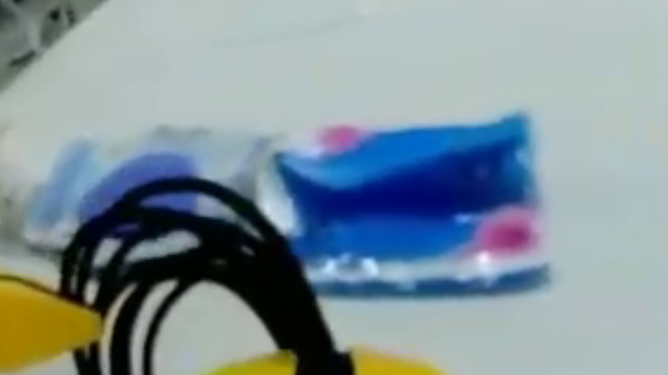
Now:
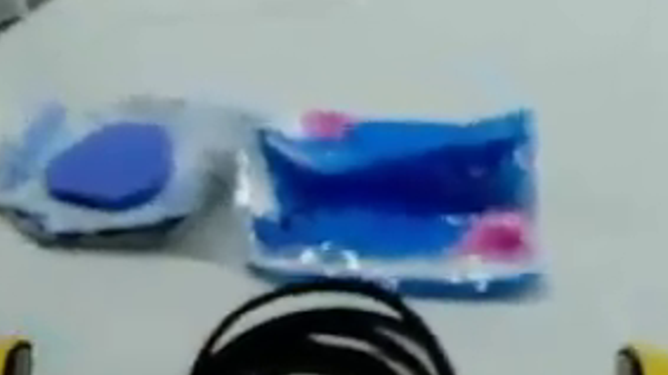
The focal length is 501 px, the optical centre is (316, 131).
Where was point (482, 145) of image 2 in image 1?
[485, 147]
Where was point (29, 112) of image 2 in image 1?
[56, 150]
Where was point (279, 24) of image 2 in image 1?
[288, 42]
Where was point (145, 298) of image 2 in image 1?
[184, 319]
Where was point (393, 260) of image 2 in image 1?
[409, 263]
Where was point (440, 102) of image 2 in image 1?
[445, 106]
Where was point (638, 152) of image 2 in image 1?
[638, 136]
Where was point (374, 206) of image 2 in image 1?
[388, 214]
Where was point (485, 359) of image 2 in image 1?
[500, 349]
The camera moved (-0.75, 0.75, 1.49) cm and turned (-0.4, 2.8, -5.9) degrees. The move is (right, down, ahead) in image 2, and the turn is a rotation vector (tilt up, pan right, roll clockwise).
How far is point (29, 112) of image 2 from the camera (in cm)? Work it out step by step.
Same point in image 1: (56, 150)
Lens distortion: too large to triangulate
Depth ≈ 45.8 cm
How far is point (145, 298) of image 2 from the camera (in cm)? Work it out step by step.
Same point in image 1: (184, 319)
Lens distortion: too large to triangulate
Depth ≈ 22.5 cm
